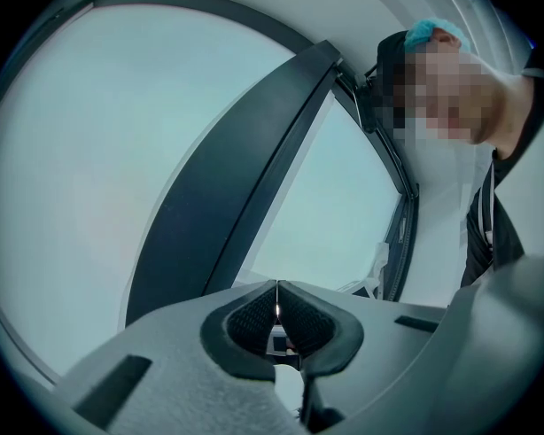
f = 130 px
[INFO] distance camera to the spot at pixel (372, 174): 52cm
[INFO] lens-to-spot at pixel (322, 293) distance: 8cm
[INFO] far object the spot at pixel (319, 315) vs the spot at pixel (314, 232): the spot at pixel (314, 232)
